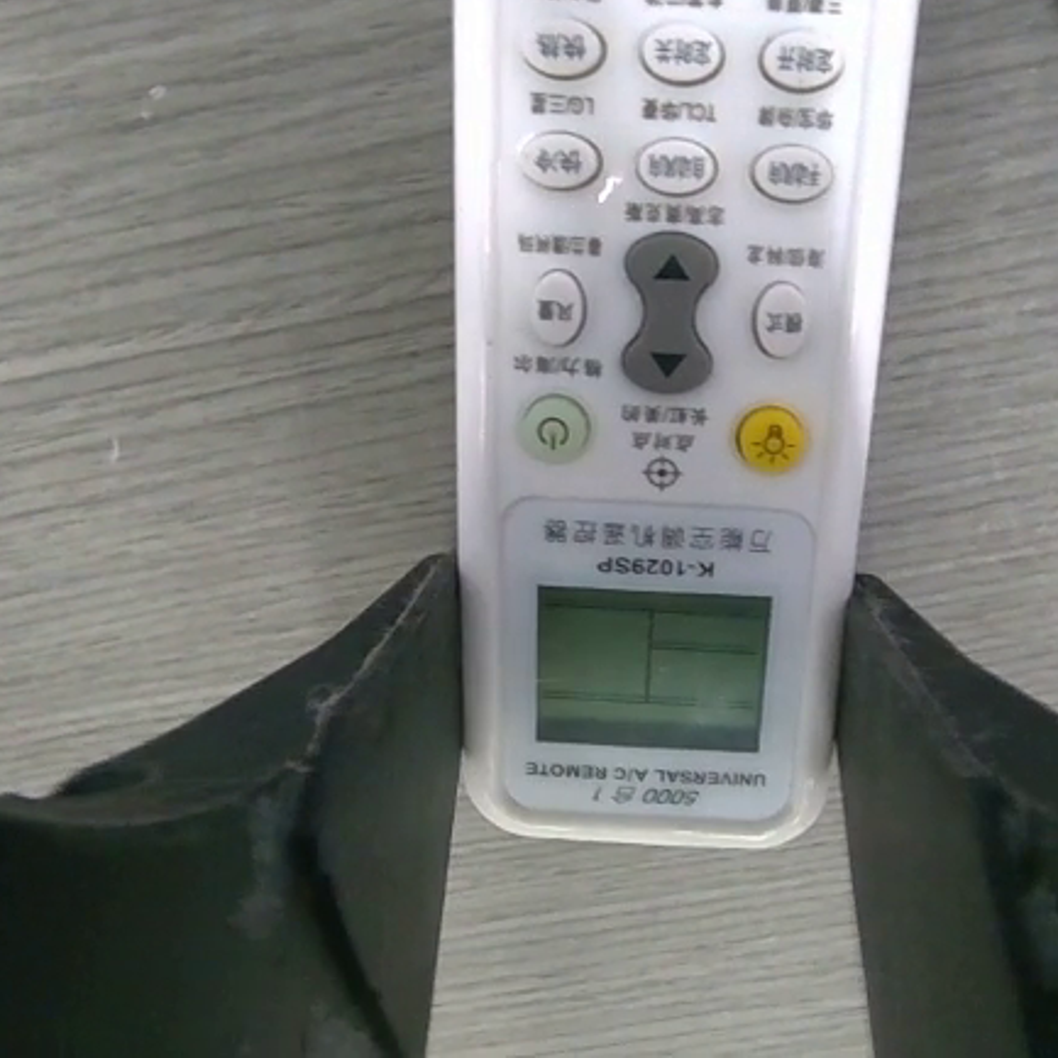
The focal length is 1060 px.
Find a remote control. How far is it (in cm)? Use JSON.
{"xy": [682, 18], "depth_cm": 11.0}
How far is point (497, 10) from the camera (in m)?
0.110
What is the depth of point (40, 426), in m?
0.148
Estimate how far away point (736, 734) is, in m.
0.134
